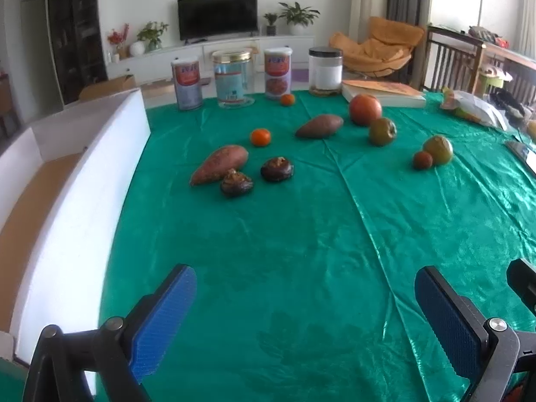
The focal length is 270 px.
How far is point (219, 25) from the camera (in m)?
2.345
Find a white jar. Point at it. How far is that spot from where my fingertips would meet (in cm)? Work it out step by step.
Where the fingertips would meet: at (303, 260), depth ≈ 13.1 cm
White jar: at (325, 60), depth ≈ 57.4 cm
Forward = object depth - fingertip depth = 57.4 - 13.1 = 44.3 cm
Right of the fingertips ≈ 5.0 cm
Down from the fingertips ≈ -34.3 cm
Total distance = sqrt(forward^2 + right^2 + down^2) = sqrt(44.3^2 + 5.0^2 + (-34.3)^2) = 56.2 cm
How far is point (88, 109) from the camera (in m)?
0.373
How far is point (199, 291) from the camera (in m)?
0.224
